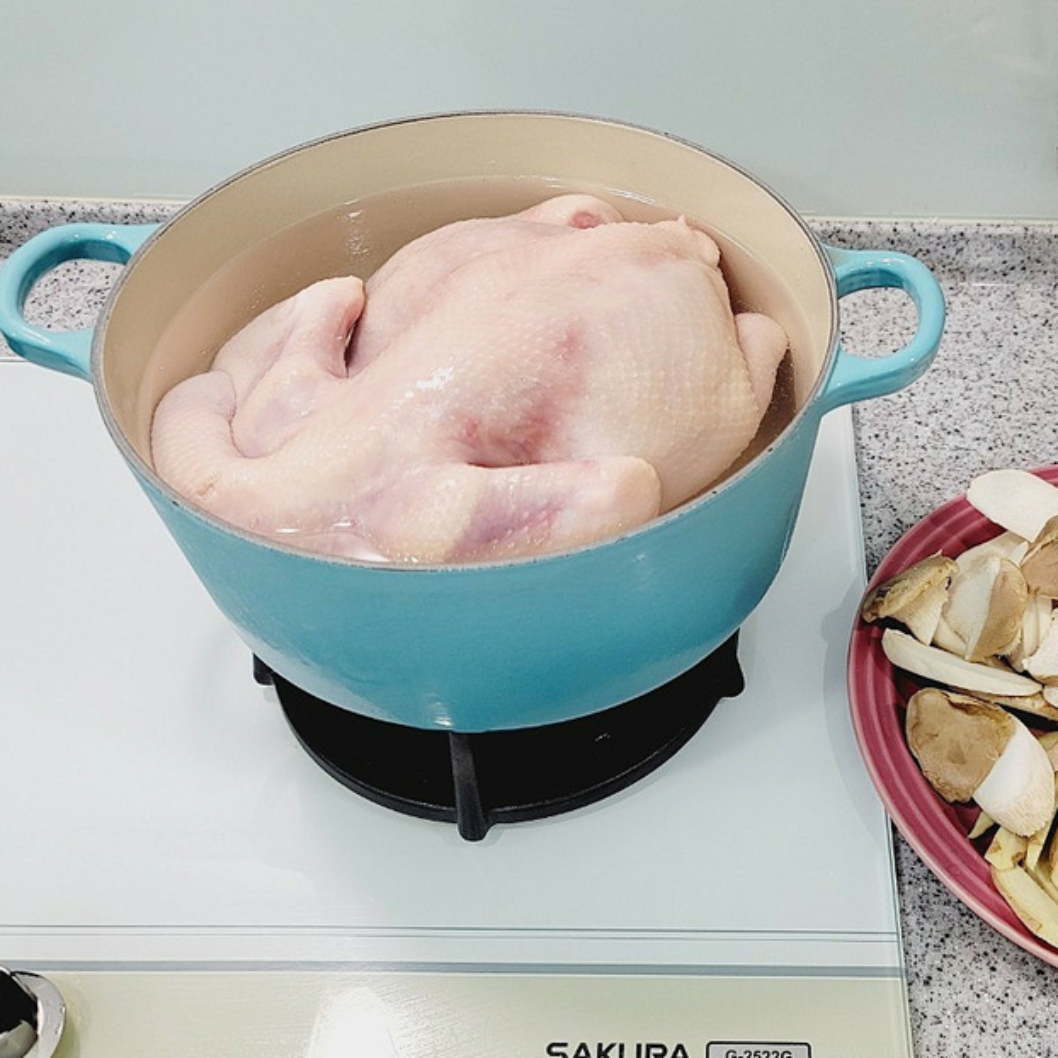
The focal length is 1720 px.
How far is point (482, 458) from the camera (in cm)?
63.1
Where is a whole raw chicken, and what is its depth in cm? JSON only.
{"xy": [480, 393], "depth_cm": 62.8}
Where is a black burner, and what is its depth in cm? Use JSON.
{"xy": [507, 752], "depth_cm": 67.7}
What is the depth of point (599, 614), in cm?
57.6
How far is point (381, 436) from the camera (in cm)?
62.1
